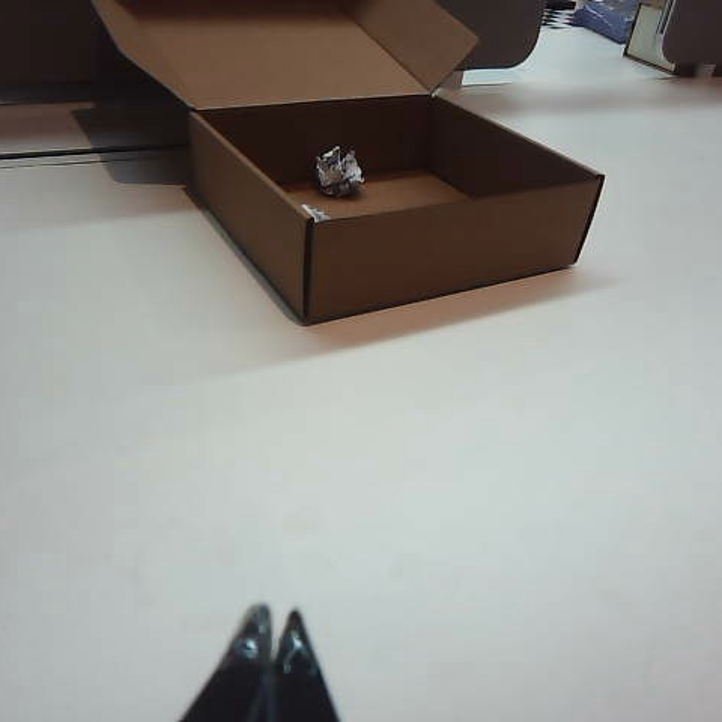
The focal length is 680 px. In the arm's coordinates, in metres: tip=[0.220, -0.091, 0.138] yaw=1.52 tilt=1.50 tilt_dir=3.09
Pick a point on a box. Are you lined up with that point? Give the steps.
Box: at (462, 206)
Going straight down, the gripper lands: below the picture
Gap right in the picture ≈ 0.074 m
Gap up in the picture ≈ 0.312 m
Picture right, in the arm's axes = (cos(yaw), sin(yaw)) = (cos(1.52), sin(1.52)) = (0.051, 0.999)
Picture up, in the arm's axes = (-sin(yaw), cos(yaw)) = (-0.999, 0.051)
Move = gap right × picture right + gap up × picture up = 0.074 × (0.051, 0.999) + 0.312 × (-0.999, 0.051) = (-0.308, 0.090) m
Goal = tip + move = (0.220, -0.091) + (-0.308, 0.090) = (-0.088, -0.001) m
Distance to move = √((-0.308)² + 0.090²) = 0.321 m
Lined up (within 0.02 m)? 0.321 ≥ 0.02, so no
